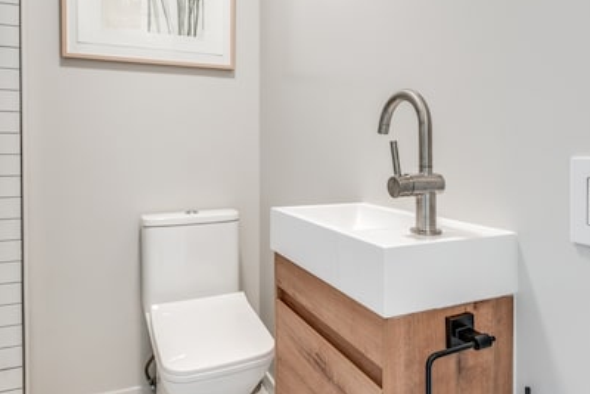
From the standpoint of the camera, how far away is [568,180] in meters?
0.66

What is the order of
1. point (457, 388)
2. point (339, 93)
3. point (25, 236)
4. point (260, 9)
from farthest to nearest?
point (260, 9) > point (25, 236) > point (339, 93) > point (457, 388)

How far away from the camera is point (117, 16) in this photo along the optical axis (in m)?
1.73

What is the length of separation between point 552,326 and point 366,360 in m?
0.30

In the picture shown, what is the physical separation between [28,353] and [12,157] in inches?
29.6

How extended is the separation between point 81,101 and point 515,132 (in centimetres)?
161

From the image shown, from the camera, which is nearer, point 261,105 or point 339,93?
point 339,93

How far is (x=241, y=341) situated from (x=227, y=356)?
4.0 inches

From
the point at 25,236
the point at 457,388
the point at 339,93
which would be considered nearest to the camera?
the point at 457,388

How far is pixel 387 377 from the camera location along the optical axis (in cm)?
69

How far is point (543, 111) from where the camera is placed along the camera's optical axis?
692mm

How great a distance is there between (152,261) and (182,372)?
0.58 metres

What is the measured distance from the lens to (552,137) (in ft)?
2.24

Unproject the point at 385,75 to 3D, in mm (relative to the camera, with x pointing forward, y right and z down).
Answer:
(1092, 232, -311)

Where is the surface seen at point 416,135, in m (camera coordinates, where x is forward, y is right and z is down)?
(0.98, 0.28, -0.14)

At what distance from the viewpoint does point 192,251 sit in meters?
1.80

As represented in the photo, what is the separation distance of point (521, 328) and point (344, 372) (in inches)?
12.3

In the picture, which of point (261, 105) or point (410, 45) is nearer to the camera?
point (410, 45)

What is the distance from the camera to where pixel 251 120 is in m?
2.01

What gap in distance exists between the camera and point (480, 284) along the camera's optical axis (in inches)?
28.9

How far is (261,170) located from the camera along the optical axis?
202 centimetres

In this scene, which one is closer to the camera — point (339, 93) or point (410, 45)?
point (410, 45)

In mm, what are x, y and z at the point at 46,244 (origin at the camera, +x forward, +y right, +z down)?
(1740, -978, 180)
